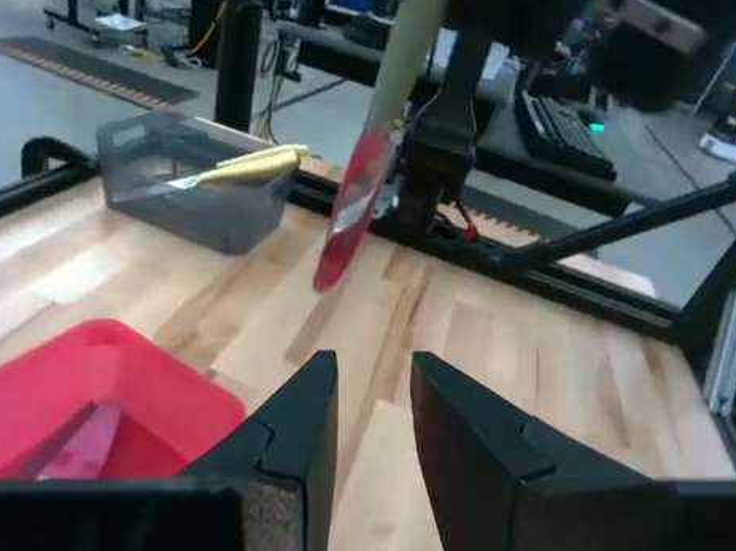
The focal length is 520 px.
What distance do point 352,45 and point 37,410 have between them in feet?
2.847

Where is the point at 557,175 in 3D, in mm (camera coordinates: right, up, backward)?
(335, 178, -946)

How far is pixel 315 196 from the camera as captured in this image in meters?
0.679

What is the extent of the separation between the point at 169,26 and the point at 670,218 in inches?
195.30

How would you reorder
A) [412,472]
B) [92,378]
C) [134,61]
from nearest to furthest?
[92,378], [412,472], [134,61]

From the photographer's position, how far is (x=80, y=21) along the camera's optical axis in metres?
4.164

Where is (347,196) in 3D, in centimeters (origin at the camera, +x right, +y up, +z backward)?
(-1.0, 3.5, -22.9)

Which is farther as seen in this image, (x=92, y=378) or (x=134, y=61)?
(x=134, y=61)

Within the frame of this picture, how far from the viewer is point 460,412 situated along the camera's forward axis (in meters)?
0.077

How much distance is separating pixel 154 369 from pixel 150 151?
38.1 centimetres

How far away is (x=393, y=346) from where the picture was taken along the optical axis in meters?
0.487

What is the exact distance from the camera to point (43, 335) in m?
0.374

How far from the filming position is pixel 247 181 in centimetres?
56.3

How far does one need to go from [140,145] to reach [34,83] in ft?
10.702

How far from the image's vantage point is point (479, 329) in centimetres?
55.3

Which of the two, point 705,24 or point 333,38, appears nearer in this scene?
point 705,24

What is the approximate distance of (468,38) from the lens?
564mm

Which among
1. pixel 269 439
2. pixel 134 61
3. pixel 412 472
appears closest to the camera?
pixel 269 439

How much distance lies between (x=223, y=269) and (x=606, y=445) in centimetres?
38.8

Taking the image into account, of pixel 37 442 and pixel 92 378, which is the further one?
pixel 92 378

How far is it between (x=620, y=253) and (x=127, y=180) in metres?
3.219

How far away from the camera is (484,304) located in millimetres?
600

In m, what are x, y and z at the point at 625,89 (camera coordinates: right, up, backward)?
(0.109, 0.079, -0.227)
